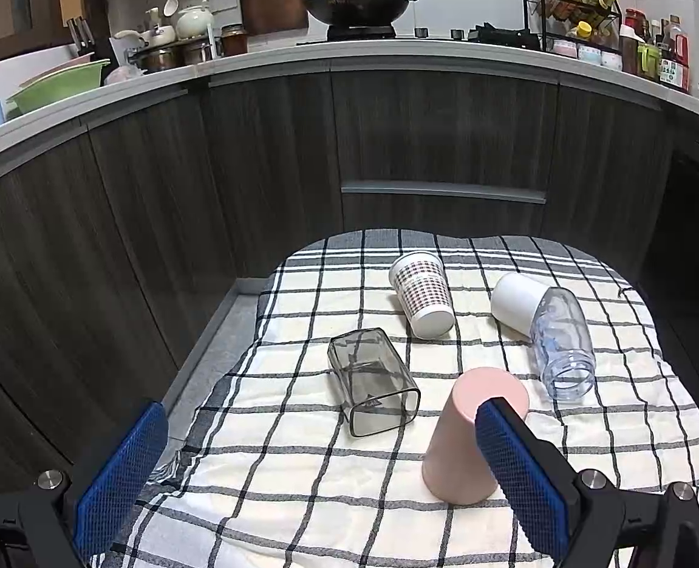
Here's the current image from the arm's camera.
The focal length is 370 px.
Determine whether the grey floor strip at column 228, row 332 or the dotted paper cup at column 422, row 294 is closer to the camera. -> It looks like the dotted paper cup is nearer.
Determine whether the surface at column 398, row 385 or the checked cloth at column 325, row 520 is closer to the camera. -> It looks like the checked cloth at column 325, row 520 is nearer.
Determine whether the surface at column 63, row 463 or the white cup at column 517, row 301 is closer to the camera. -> It looks like the white cup at column 517, row 301 is nearer.
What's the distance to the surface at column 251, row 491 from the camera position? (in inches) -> Roughly 11.3 inches.
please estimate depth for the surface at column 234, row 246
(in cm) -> The camera is 121.6 centimeters from the surface at column 234, row 246.
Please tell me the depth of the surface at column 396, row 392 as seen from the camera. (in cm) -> Its depth is about 31.1 centimeters.
